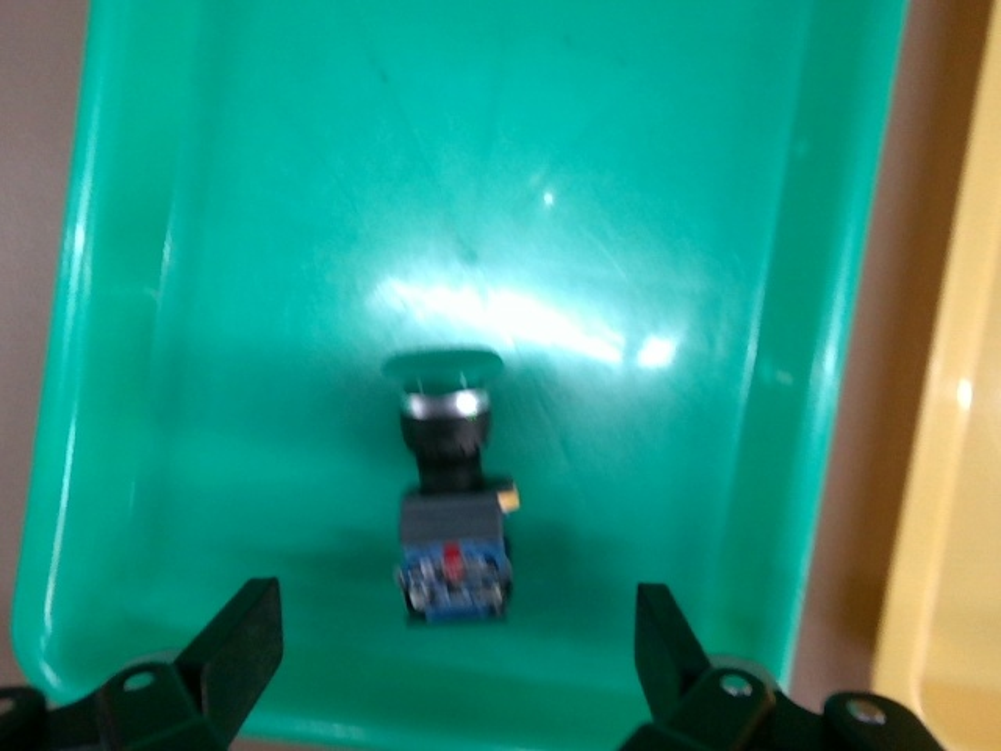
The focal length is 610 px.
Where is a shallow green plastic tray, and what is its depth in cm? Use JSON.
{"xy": [753, 313], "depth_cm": 21.6}
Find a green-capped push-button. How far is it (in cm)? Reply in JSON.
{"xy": [451, 503], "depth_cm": 19.2}
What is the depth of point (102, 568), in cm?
20.8
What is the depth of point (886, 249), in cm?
21.5
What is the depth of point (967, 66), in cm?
20.9
